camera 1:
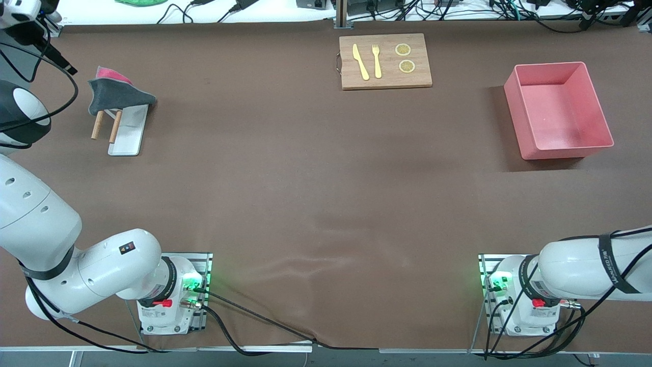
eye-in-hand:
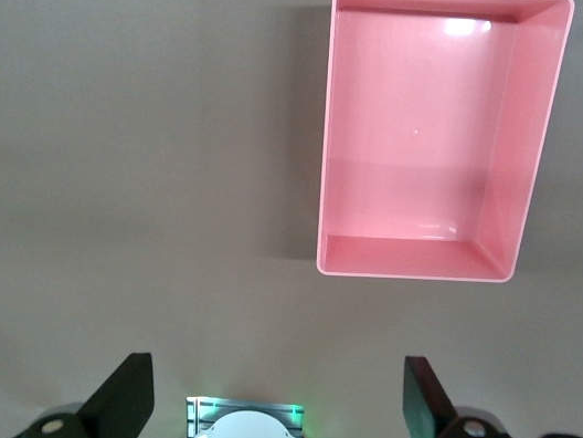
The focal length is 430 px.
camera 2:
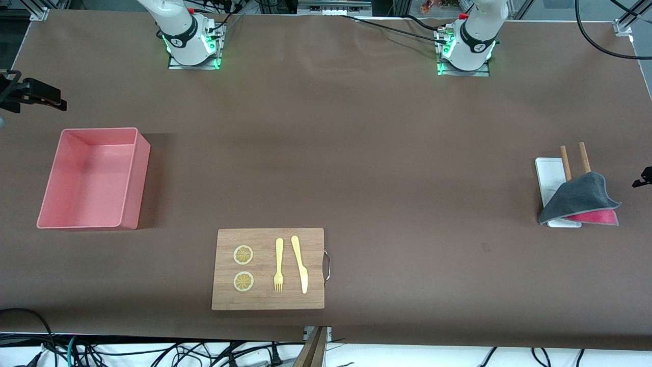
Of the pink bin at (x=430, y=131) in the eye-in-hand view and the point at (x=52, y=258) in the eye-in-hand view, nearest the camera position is the pink bin at (x=430, y=131) in the eye-in-hand view.
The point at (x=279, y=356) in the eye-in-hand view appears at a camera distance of 68 cm.
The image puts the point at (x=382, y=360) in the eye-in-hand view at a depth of 67 cm.
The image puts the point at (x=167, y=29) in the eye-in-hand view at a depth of 52 cm.
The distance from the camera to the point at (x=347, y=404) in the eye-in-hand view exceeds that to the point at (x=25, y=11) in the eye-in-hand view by 18 cm.
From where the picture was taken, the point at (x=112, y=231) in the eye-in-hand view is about 62 cm away.
